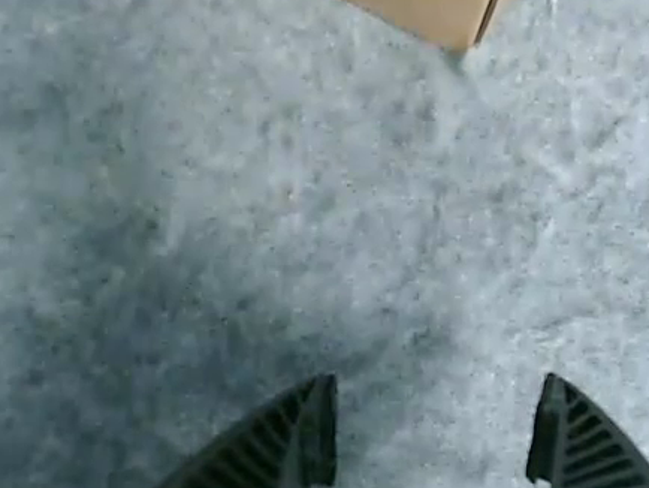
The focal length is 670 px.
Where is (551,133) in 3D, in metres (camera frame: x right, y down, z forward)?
(0.064, -0.031, 0.186)

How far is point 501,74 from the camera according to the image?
0.193 meters

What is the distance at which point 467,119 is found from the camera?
0.187 metres

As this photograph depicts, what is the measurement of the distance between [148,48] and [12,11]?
1.47 inches

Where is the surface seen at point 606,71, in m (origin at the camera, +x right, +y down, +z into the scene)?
(0.083, -0.051, 0.195)

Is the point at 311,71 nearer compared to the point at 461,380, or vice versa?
the point at 461,380

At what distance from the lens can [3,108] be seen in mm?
182

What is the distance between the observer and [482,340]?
163 millimetres

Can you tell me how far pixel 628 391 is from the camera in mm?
160

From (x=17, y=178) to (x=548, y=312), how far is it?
5.34 inches

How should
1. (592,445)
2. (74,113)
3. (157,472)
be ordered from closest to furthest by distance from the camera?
(592,445) → (157,472) → (74,113)

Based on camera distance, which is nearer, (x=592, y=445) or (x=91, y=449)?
(x=592, y=445)

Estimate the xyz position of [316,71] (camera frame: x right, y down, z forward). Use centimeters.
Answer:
(-0.2, -4.8, 19.1)

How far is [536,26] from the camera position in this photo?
0.654 feet

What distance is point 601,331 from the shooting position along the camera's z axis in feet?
0.542

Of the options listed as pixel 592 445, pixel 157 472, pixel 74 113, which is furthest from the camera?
pixel 74 113

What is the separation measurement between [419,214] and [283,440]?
3.28 inches

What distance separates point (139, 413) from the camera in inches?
6.07

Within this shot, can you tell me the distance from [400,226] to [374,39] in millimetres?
58

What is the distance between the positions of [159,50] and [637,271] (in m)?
0.142

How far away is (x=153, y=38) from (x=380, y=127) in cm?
6.7

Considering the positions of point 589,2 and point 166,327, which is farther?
point 589,2

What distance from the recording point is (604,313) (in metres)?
0.167
